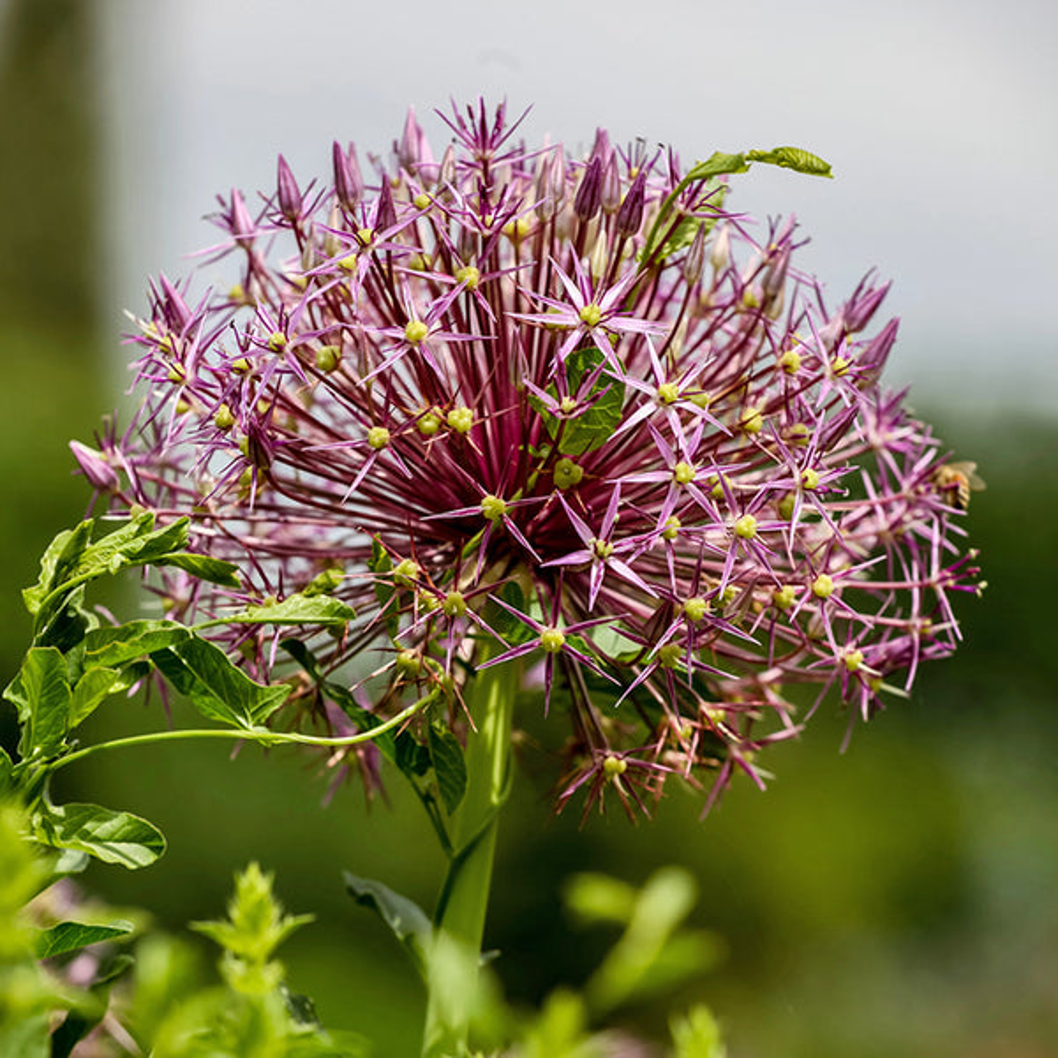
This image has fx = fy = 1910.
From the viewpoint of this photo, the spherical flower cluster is 38.3 centimeters away.
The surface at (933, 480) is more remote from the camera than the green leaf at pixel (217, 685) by 11.0 centimeters.
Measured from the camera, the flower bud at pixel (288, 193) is 41.2 centimeters away.
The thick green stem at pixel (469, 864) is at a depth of 39.0 centimeters.
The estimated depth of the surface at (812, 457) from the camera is 39.3 centimeters.
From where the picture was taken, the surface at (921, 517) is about 43.6 centimeters away.
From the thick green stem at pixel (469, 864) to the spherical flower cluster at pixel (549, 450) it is 8.6 centimeters.
